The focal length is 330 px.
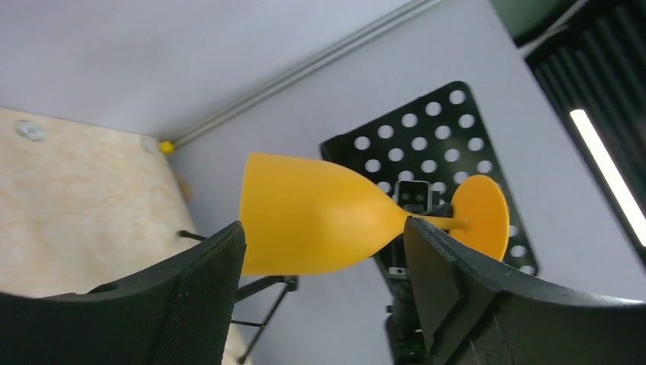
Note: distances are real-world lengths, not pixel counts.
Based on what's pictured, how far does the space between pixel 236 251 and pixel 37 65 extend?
590 mm

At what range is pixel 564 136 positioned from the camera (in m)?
0.750

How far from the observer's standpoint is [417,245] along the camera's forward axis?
12.8cm

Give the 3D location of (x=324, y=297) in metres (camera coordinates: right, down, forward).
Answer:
(-0.009, 0.306, 0.872)

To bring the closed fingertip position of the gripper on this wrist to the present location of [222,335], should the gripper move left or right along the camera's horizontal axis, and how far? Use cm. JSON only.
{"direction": "left", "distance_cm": 3.7}

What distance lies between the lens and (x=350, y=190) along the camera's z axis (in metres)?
0.198

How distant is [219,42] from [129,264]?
472 mm

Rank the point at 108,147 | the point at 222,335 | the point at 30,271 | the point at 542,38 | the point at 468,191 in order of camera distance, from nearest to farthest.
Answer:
the point at 222,335 → the point at 468,191 → the point at 30,271 → the point at 108,147 → the point at 542,38

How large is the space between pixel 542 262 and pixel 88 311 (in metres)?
0.911

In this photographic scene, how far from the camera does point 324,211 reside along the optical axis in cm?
18.4

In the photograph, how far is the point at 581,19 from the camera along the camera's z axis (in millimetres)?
2079

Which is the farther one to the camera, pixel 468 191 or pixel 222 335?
pixel 468 191

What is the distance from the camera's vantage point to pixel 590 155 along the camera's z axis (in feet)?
8.491

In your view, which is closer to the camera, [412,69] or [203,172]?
[412,69]

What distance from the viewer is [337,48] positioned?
2.808ft

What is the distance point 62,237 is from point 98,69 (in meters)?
0.293

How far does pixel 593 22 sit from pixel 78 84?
265.8 centimetres

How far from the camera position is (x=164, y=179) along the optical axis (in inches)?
33.78

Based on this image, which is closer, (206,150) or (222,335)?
(222,335)

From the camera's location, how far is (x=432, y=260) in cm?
11.0

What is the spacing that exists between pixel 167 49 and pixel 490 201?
0.612 m

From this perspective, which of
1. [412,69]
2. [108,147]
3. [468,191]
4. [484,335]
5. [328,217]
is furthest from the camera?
[412,69]

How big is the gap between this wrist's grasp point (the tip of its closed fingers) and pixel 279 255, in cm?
4.8

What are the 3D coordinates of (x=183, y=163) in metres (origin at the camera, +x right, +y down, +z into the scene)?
(-0.422, -0.057, 0.959)

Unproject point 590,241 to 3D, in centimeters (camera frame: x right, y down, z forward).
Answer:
(59.7, 13.4, 73.9)

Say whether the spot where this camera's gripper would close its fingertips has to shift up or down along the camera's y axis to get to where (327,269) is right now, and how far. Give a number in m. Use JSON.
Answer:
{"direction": "down", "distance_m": 0.032}

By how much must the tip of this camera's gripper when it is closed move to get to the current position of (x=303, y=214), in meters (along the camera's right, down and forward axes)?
(-0.014, -0.002, 0.032)
